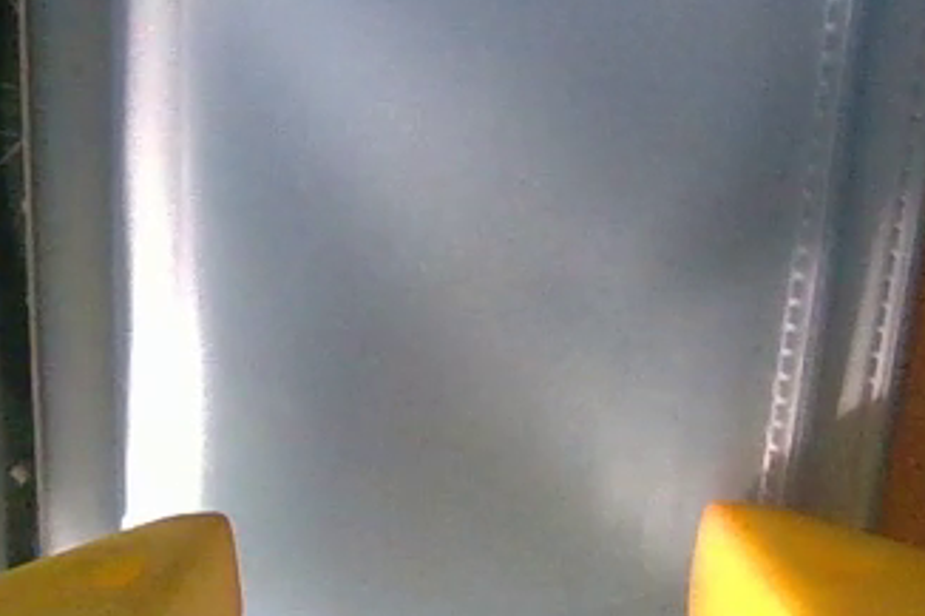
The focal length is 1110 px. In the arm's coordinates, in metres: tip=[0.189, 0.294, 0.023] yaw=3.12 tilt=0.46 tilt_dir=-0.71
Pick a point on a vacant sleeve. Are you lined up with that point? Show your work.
Vacant sleeve: pixel (509, 92)
Going straight down, the gripper lands at: (501, 529)
Error right in the picture ≈ 0.002 m
Error up in the picture ≈ 0.040 m
Picture right, in the arm's axes = (cos(yaw), sin(yaw)) = (cos(3.12), sin(3.12)) = (-1.000, 0.022)
Picture up, in the arm's axes = (-sin(yaw), cos(yaw)) = (-0.022, -1.000)
Move = error right · picture right + error up · picture up = 0.002 · (-1.000, 0.022) + 0.040 · (-0.022, -1.000) = (-0.003, -0.040) m
New position = tip + move = (0.189, 0.294) + (-0.003, -0.040) = (0.186, 0.254) m
Length of the move = √((-0.003)² + (-0.040)²) = 0.040 m
Lined up (within 0.02 m)? 0.040 ≥ 0.02, so no
